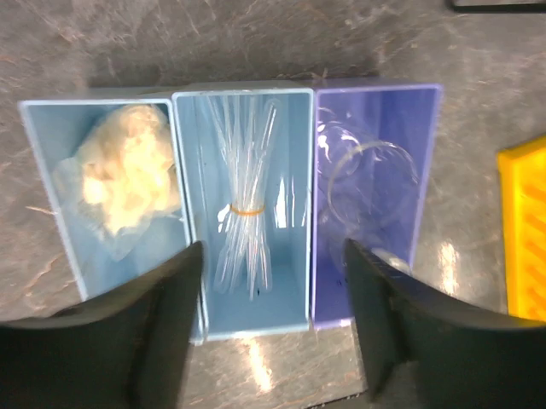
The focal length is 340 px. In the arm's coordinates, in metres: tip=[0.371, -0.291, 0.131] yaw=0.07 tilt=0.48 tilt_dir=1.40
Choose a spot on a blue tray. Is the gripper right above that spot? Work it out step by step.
Blue tray: at (243, 92)
Going straight down, the gripper lands at: (256, 168)
Offset right in the picture ~ -0.009 m
Offset up in the picture ~ 0.061 m
Picture right, in the arm's axes = (cos(yaw), sin(yaw)) = (cos(0.07), sin(0.07)) = (0.998, 0.070)
Picture up, in the arm's axes = (-sin(yaw), cos(yaw)) = (-0.070, 0.998)
Move = offset right * picture right + offset up * picture up = -0.009 * (0.998, 0.070) + 0.061 * (-0.070, 0.998) = (-0.013, 0.060) m
New position = tip + move = (0.371, -0.291) + (-0.013, 0.060) = (0.358, -0.231) m
Distance to move = sqrt((-0.013)**2 + 0.060**2) = 0.061 m
Lined up (within 0.02 m)? 0.061 >= 0.02, so no
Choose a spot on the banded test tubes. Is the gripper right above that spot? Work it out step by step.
Banded test tubes: at (243, 204)
Going straight down, the gripper lands at: (256, 168)
Offset right in the picture ~ -0.011 m
Offset up in the picture ~ -0.020 m
Picture right, in the arm's axes = (cos(yaw), sin(yaw)) = (cos(0.07), sin(0.07)) = (0.998, 0.070)
Picture up, in the arm's axes = (-sin(yaw), cos(yaw)) = (-0.070, 0.998)
Move = offset right * picture right + offset up * picture up = -0.011 * (0.998, 0.070) + (-0.020) * (-0.070, 0.998) = (-0.010, -0.021) m
New position = tip + move = (0.371, -0.291) + (-0.010, -0.021) = (0.361, -0.312) m
Distance to move = sqrt((-0.010)**2 + (-0.021)**2) = 0.023 m
Lined up (within 0.02 m)? 0.023 >= 0.02, so no
